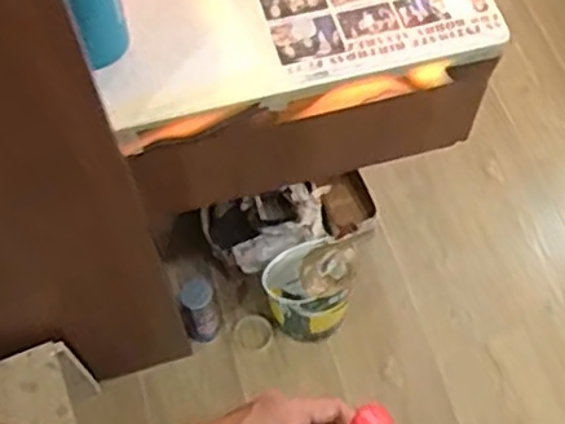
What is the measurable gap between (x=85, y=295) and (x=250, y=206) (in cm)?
45.5

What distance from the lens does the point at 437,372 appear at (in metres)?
1.579

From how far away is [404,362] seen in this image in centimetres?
159.9

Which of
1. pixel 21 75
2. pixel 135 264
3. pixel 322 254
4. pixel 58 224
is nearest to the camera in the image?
pixel 21 75

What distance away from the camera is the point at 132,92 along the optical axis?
0.930 meters

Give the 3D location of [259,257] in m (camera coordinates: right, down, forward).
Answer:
(-0.048, 0.095, 1.588)

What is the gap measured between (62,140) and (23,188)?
10.1 cm

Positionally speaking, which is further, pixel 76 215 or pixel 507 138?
pixel 507 138

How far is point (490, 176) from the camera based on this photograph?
174.7 cm

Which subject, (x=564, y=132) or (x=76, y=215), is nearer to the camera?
(x=76, y=215)

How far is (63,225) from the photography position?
1.141 meters

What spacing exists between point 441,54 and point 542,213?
87.2 centimetres

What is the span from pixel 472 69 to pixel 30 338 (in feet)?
2.734

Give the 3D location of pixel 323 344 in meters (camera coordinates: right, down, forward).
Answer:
(0.087, 0.279, 1.610)

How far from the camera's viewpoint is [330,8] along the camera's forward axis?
3.260 feet

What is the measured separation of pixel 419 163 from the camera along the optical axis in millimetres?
1744

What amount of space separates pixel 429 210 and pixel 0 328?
940 millimetres

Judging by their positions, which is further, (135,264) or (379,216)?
(379,216)

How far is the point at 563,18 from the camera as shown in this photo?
2048 millimetres

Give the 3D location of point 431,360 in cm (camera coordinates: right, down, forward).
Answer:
(30.9, 30.8, 159.3)

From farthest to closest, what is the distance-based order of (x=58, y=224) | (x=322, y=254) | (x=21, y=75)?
(x=322, y=254), (x=58, y=224), (x=21, y=75)

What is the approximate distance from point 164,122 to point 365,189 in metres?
0.784

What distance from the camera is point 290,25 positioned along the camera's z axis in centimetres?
97.7
